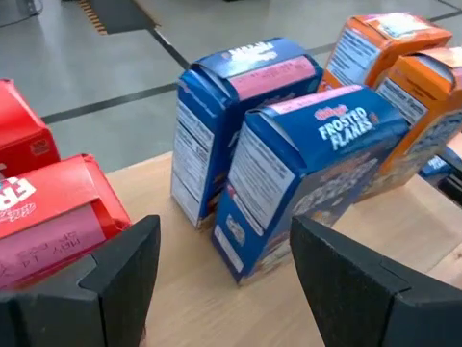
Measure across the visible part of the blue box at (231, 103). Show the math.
Actual size ≈ 12.2 cm
Edge pixels: (171, 183), (282, 38)
Apparent size = sqrt((282 - 171)^2 + (183 - 38)^2) = 183 px
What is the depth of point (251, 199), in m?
0.16
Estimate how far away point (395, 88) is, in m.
0.21
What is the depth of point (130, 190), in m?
0.25
